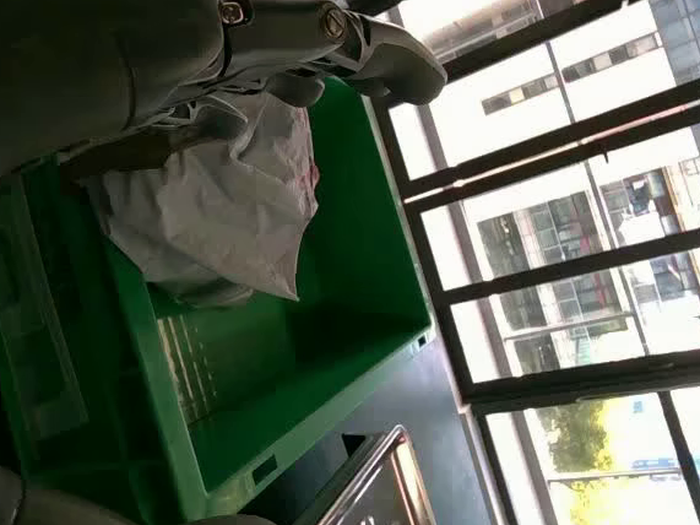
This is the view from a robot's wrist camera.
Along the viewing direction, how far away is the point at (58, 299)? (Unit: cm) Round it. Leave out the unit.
23
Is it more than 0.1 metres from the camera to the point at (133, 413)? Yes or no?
yes
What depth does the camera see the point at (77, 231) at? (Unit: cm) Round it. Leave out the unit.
22
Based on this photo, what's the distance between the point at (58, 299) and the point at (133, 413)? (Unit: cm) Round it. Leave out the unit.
6
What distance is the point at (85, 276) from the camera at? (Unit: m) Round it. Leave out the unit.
0.23
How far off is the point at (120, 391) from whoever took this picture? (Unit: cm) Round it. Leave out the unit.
23
